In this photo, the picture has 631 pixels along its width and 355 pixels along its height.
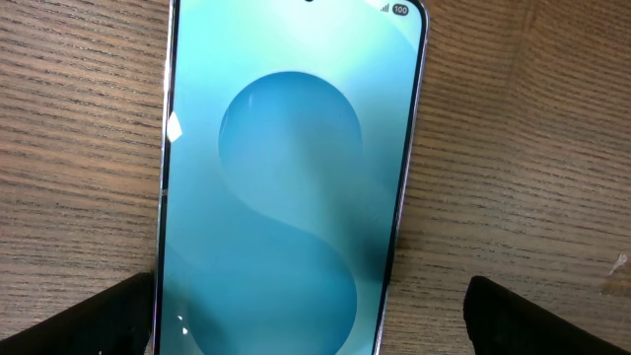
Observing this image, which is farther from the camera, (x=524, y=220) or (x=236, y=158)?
(x=524, y=220)

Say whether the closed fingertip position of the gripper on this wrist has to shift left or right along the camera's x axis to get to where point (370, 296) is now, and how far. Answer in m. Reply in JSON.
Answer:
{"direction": "right", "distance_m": 0.019}

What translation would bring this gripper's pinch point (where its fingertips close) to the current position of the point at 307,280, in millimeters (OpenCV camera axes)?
(-2, -1, 7)

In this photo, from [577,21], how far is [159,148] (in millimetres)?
143

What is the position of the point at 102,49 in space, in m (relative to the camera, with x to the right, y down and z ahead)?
(-0.059, -0.036, 0.087)

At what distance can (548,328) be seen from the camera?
0.209ft

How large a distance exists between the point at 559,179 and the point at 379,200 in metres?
0.070

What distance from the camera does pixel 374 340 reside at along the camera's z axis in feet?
0.369

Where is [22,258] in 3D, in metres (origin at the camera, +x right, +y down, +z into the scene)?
(-0.085, 0.023, 0.092)

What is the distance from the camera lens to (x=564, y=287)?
0.122 m

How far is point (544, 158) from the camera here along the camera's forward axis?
0.113 metres

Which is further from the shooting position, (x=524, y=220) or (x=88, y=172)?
(x=524, y=220)

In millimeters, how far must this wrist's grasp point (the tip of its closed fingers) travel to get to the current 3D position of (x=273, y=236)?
20

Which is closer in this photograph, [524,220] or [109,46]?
[109,46]

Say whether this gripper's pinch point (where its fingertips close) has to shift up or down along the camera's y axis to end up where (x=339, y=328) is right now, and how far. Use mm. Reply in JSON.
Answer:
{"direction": "down", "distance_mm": 17}

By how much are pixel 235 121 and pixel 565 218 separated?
0.123 meters

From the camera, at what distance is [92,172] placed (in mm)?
92

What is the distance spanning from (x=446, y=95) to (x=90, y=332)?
0.378ft

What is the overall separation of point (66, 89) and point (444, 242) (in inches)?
4.95

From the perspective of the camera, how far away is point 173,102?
86 millimetres

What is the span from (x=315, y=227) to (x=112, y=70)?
74 millimetres

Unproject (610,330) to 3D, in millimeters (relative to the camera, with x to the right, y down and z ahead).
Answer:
(119, 62, 129)

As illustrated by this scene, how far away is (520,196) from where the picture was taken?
0.114 meters

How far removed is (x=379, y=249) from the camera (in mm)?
106

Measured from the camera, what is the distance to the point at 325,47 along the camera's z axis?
3.48 inches
